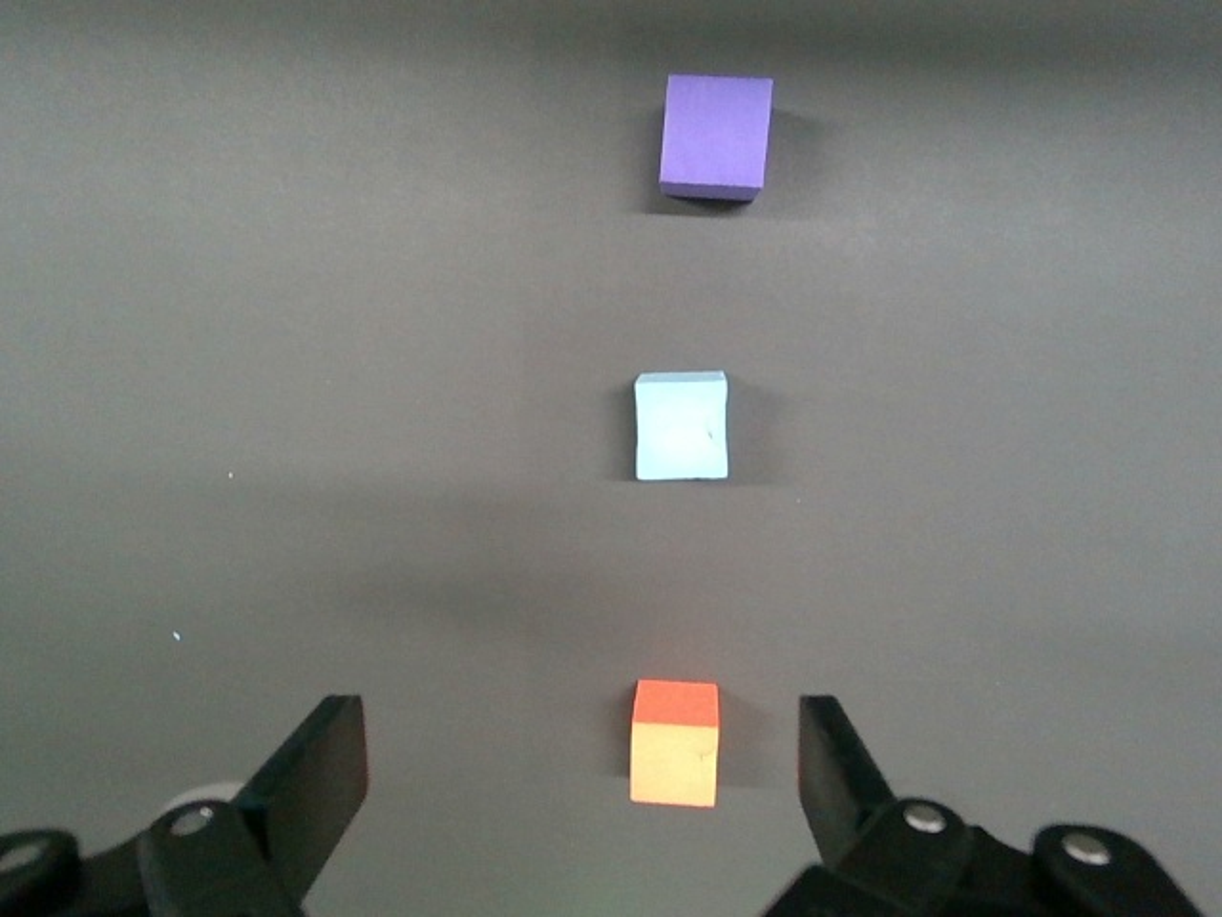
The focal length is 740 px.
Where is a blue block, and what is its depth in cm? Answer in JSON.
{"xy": [682, 423], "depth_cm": 46.4}
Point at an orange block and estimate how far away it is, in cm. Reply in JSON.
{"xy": [678, 744], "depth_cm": 50.6}
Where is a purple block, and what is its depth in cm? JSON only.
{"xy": [718, 136], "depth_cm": 42.3}
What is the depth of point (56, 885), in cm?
9.4
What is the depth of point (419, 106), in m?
0.49
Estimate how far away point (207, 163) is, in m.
0.52
